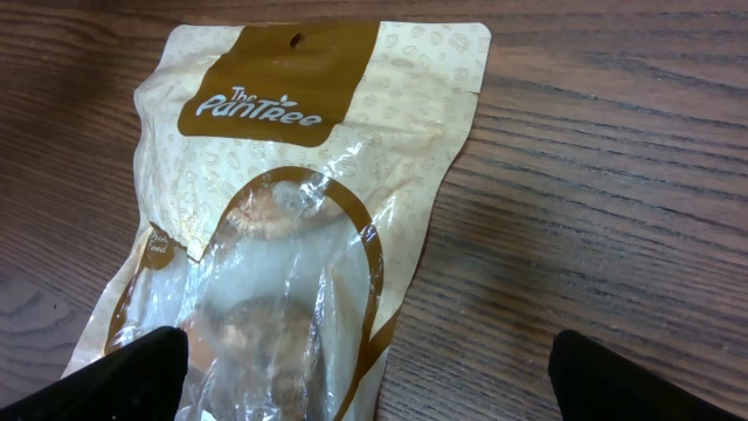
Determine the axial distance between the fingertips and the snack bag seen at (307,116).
7.2 cm

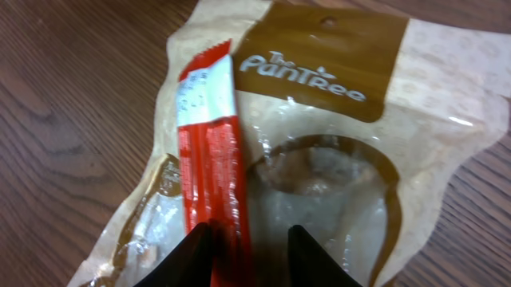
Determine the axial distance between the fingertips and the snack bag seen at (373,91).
3.1 cm

